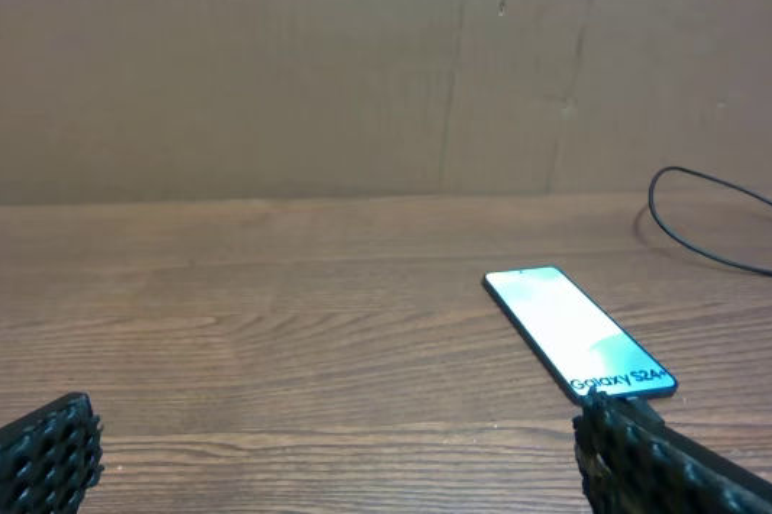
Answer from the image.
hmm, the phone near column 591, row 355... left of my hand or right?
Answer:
Right, as far as I can tell.
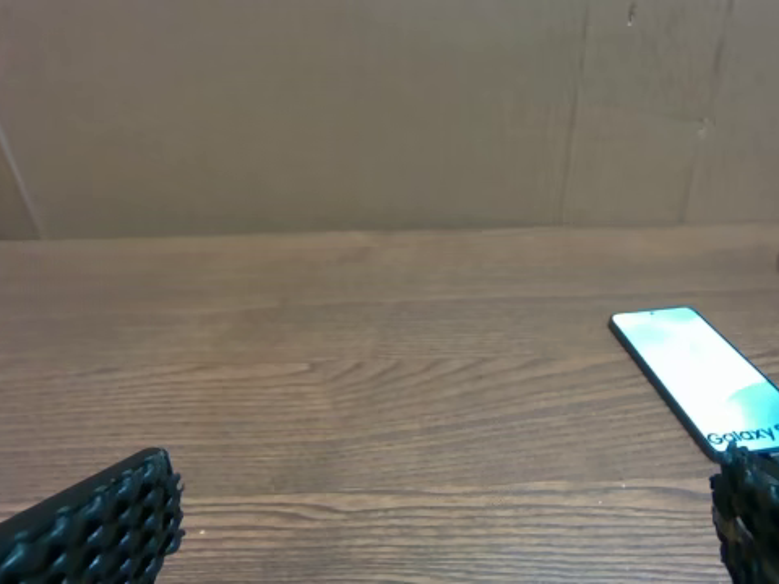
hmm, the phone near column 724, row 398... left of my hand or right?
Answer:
Right, as far as I can tell.
